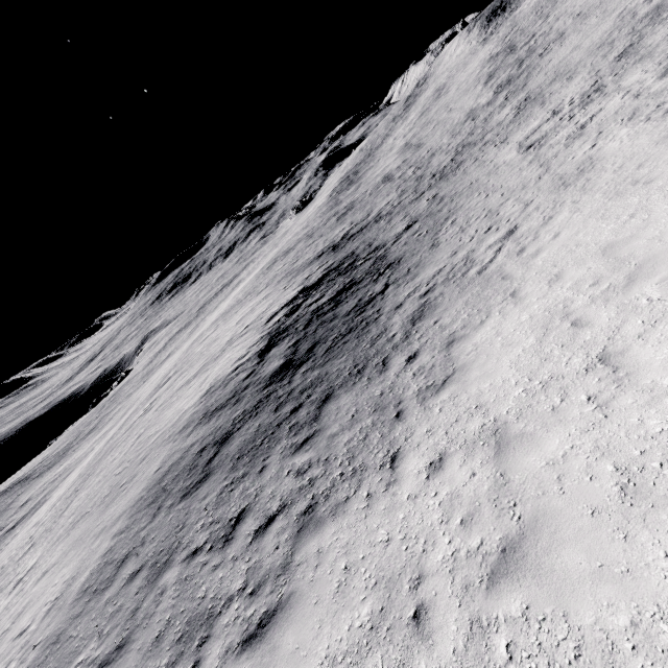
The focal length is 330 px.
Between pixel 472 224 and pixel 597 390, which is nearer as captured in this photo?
pixel 597 390

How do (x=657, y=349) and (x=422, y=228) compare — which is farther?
(x=422, y=228)

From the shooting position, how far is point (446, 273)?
13484 millimetres

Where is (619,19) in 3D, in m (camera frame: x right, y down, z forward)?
(23.41, -25.81, 27.39)

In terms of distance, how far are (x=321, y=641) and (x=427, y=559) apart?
1.85 m

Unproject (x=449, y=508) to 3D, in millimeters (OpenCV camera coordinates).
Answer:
(1778, 2695, 5148)

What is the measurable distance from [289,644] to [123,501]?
1079 cm

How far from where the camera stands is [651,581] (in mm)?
3092

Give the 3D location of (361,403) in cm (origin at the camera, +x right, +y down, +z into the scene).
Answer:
(77, 193, 930)

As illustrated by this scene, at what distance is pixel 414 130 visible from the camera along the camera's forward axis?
60.1m

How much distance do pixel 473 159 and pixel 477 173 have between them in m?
4.55

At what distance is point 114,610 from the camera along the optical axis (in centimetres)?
783

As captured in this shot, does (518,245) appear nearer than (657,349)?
No

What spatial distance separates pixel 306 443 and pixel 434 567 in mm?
5028

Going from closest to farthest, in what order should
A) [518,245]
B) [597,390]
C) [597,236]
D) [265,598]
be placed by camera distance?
[597,390] < [265,598] < [597,236] < [518,245]

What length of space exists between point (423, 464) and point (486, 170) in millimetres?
21880

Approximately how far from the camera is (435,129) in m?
47.1

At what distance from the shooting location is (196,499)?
31.8ft

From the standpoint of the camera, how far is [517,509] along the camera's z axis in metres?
4.47

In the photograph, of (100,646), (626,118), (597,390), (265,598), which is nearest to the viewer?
(597,390)

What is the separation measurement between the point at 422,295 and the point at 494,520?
9.52m

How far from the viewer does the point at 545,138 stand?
19359 millimetres

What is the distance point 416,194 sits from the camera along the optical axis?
2798 cm
